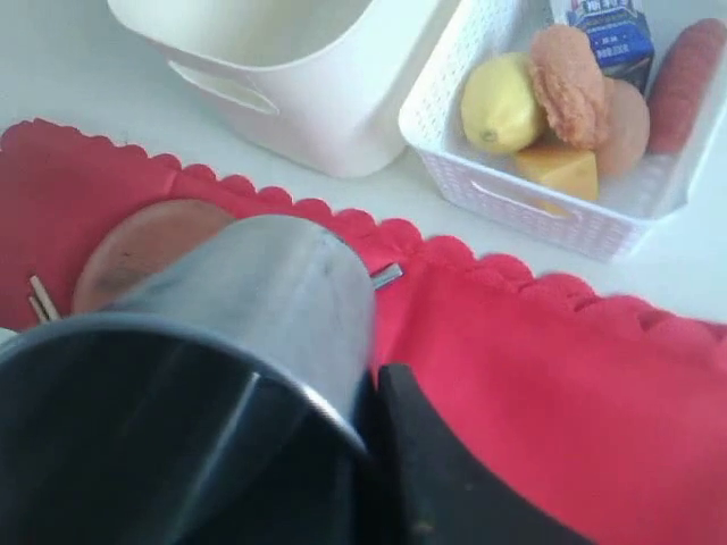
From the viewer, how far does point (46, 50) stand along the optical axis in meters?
0.542

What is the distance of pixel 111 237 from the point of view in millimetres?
428

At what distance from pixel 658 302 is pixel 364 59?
21.3cm

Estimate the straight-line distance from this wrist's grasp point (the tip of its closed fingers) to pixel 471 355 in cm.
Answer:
22.7

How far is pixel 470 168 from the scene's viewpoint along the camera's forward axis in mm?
291

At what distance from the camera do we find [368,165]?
0.380 m

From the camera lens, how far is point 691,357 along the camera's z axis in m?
0.302

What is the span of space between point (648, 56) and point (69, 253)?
42.9cm

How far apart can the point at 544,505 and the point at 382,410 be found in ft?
0.826

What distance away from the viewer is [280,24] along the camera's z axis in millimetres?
456

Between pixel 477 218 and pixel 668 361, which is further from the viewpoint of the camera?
pixel 477 218

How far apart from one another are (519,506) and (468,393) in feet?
0.885

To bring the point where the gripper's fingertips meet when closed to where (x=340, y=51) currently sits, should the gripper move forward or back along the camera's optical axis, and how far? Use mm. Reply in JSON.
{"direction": "forward", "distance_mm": 151}

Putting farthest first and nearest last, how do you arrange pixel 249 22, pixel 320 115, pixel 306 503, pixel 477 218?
pixel 249 22
pixel 477 218
pixel 320 115
pixel 306 503

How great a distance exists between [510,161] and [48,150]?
0.387 meters

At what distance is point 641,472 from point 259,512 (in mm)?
288

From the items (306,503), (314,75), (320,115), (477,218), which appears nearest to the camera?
(306,503)

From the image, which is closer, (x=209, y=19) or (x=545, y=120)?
(x=545, y=120)

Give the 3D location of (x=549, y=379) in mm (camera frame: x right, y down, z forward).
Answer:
(106, 74, 319)

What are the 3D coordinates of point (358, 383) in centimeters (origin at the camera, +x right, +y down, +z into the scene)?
(-0.1, 2.4, 10.1)

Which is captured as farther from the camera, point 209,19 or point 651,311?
point 209,19

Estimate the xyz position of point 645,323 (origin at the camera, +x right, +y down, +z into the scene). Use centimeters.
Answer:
(15.9, 4.1, 31.6)

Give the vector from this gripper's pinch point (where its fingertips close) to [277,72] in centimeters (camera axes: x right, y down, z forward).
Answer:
(-4.2, -12.0, 15.3)

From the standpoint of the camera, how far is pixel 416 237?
0.374 meters

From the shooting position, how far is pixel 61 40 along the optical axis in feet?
1.776

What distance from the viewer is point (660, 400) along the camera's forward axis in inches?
11.78

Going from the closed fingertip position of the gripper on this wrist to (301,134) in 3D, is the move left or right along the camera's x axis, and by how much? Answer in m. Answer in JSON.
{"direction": "left", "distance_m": 0.038}
